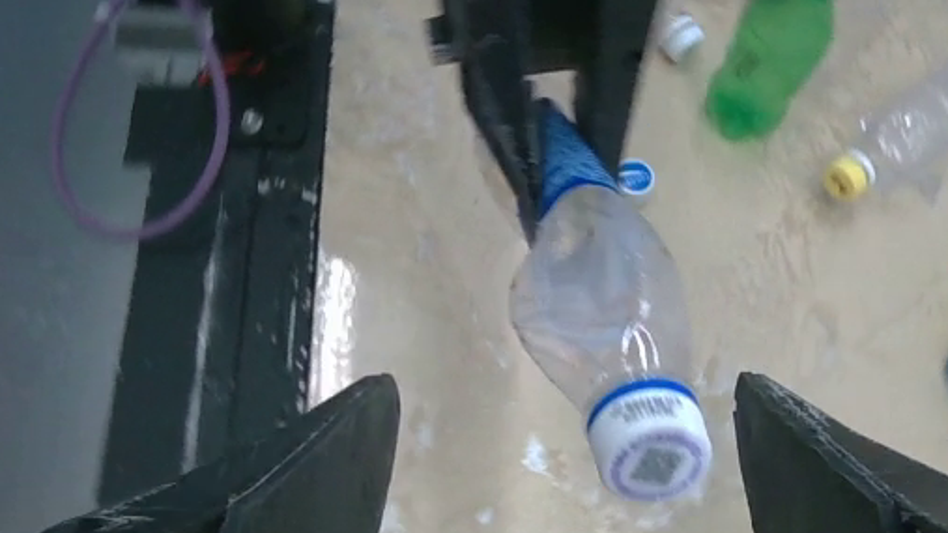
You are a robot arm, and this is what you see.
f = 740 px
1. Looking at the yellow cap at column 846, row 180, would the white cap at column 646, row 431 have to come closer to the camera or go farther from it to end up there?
farther
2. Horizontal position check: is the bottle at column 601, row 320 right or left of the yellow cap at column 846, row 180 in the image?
left
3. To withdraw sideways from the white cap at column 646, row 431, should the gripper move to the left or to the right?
left
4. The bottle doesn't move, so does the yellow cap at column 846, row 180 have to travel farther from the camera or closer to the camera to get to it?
closer
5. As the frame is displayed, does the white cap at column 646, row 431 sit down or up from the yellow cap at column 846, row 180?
down
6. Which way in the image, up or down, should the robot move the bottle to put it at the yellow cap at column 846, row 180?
up
